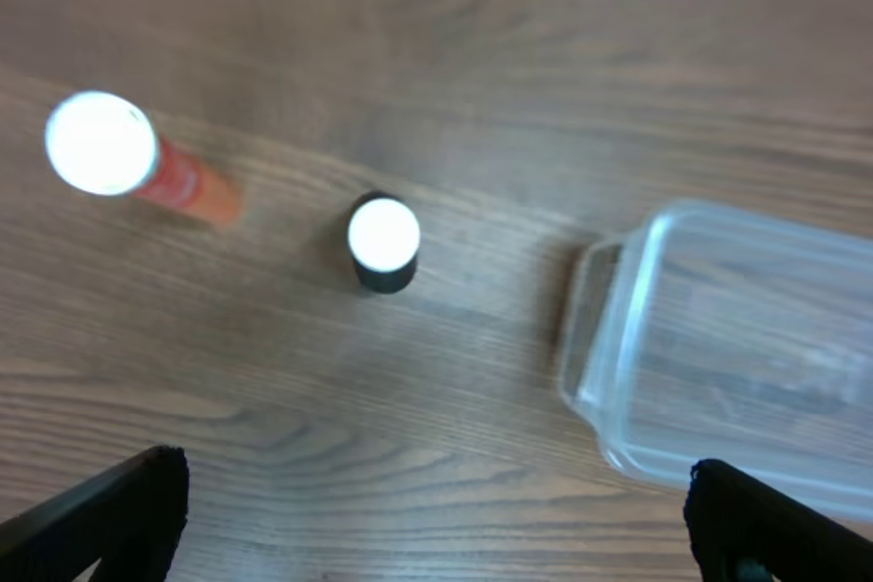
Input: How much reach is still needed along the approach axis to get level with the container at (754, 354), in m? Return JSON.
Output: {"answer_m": 0.227}
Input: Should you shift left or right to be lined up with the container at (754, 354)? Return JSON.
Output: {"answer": "right"}
